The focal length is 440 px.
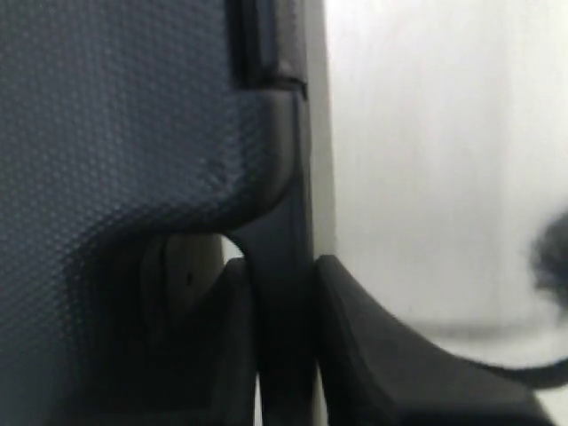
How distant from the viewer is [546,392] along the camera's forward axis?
5.70 inches

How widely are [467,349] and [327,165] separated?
7.7 cm

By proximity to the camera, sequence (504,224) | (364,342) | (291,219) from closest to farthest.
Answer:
(364,342) → (291,219) → (504,224)

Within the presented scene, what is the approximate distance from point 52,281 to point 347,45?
0.320ft

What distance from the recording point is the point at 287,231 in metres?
0.100

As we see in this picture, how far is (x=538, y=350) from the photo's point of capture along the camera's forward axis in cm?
14.3

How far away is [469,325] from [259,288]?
3.19 inches

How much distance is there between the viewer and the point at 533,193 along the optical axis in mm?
131

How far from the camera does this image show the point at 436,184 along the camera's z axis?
0.134 meters

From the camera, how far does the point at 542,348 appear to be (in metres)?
0.142

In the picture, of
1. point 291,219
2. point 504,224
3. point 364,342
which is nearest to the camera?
point 364,342

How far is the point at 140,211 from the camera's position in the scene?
0.079 meters

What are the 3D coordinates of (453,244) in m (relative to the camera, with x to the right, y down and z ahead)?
(0.054, 0.016, 0.138)

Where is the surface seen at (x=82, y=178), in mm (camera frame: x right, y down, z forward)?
(-36, -3, 78)

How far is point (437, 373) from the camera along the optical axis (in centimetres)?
6.4

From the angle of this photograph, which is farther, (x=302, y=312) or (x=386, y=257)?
(x=386, y=257)

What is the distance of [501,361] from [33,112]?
15.2 cm

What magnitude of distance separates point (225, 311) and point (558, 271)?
10.6 cm

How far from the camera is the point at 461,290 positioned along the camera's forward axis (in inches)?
5.58

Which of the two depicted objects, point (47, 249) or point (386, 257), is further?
point (386, 257)

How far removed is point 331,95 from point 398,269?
0.197 feet

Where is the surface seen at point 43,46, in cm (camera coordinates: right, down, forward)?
(-4.1, -2.5, 7.6)

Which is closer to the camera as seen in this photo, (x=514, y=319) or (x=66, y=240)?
(x=66, y=240)
